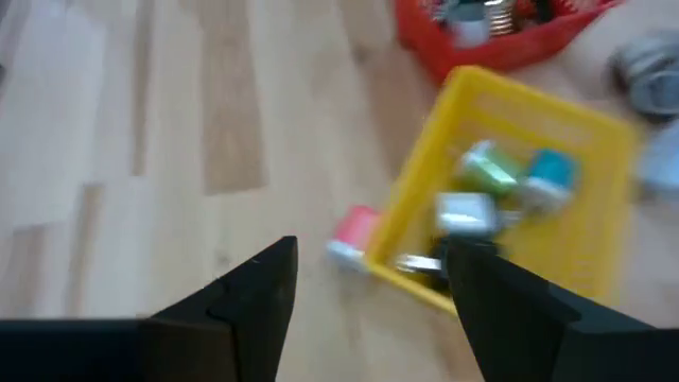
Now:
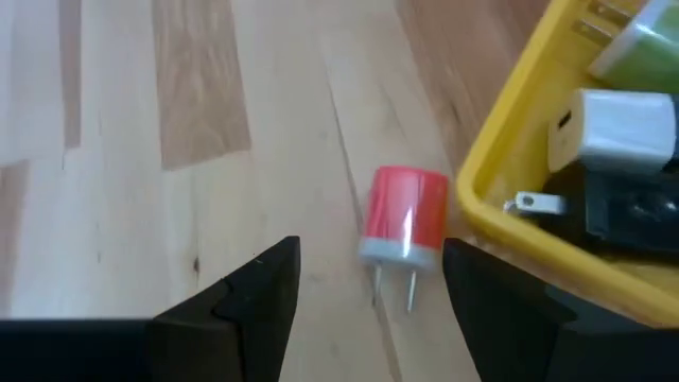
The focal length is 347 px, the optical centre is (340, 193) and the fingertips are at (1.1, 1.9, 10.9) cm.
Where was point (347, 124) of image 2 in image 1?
[333, 176]
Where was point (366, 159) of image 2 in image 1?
[343, 199]
